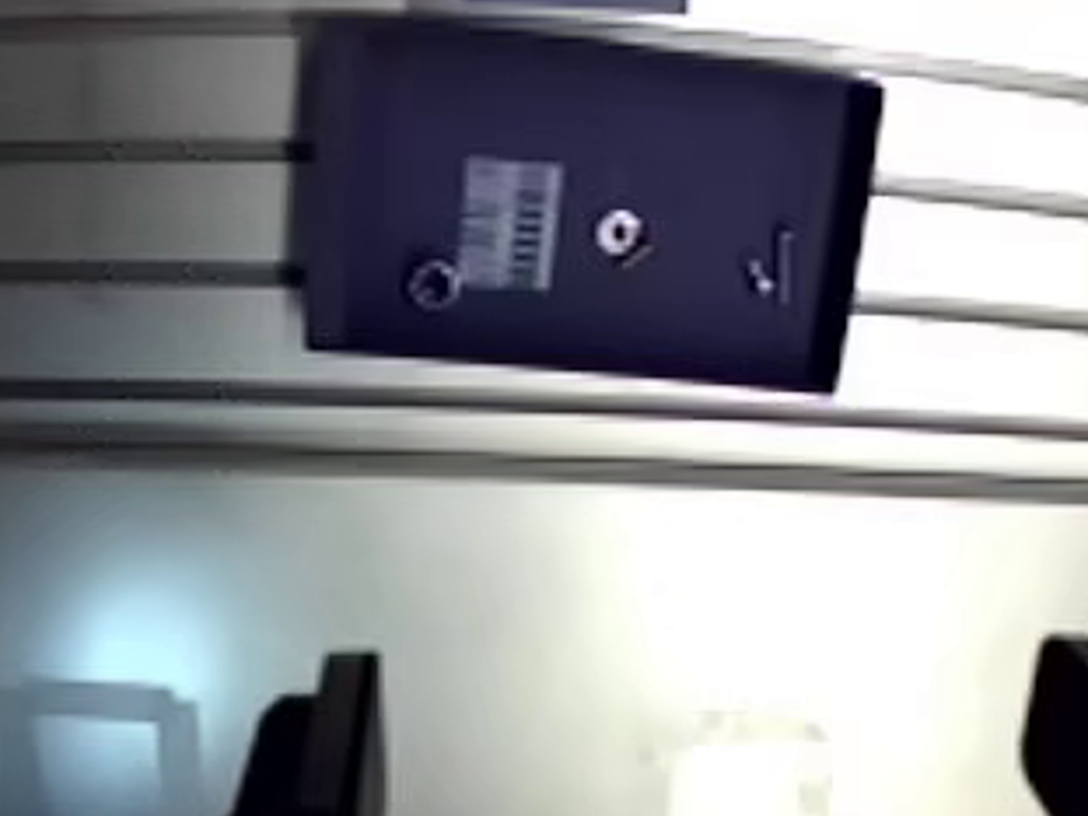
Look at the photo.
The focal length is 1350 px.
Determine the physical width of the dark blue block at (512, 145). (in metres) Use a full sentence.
For the dark blue block at (512, 145), the width is 0.128 meters.
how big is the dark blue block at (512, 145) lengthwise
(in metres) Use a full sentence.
The true length of the dark blue block at (512, 145), not its pixel size, is 0.215 meters.
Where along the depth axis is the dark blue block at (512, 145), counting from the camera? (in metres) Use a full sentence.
The range from the camera to the dark blue block at (512, 145) is 0.498 meters.
